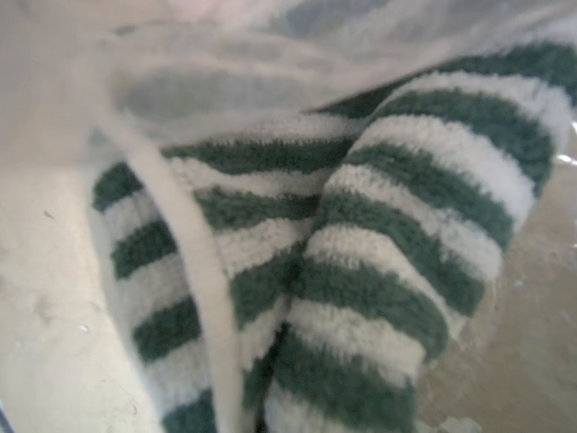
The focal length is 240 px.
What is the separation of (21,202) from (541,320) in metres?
0.350

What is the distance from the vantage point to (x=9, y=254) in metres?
0.200

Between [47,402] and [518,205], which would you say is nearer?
[518,205]

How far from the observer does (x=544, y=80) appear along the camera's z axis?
0.215ft

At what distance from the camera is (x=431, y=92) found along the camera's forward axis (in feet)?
0.238

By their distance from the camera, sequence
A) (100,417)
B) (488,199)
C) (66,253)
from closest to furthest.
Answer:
(488,199)
(100,417)
(66,253)

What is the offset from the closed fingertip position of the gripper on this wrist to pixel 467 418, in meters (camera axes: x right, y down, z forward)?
(0.077, 0.034, 0.011)

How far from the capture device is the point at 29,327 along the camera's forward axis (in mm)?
183

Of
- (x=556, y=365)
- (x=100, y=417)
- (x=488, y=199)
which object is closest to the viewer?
(x=488, y=199)

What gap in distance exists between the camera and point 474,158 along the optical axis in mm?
64

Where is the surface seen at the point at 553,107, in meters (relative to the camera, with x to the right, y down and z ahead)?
(0.073, -0.028, 0.065)

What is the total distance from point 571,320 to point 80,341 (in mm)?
275

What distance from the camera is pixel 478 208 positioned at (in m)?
0.063

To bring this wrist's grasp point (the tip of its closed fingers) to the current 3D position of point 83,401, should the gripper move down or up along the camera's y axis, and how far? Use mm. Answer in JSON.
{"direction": "down", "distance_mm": 62}

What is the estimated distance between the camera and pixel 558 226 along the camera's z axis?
10.7 cm

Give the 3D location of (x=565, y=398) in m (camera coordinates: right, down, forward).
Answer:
(0.116, 0.071, 0.099)

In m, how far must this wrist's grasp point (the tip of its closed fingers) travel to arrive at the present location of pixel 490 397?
0.091

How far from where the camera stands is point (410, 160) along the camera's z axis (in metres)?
0.068

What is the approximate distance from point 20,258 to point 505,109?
30.6cm

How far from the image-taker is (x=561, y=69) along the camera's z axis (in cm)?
6.5

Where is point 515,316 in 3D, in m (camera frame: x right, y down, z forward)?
(0.103, 0.042, 0.107)

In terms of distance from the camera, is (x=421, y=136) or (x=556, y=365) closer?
(x=421, y=136)

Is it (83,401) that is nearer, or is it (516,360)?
(516,360)

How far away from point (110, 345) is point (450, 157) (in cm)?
21.0

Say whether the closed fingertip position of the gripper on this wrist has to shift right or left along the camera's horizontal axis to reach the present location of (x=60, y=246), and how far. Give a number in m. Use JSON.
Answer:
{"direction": "left", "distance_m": 0.174}

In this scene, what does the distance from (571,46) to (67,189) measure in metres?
0.284

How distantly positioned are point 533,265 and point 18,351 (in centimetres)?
32.6
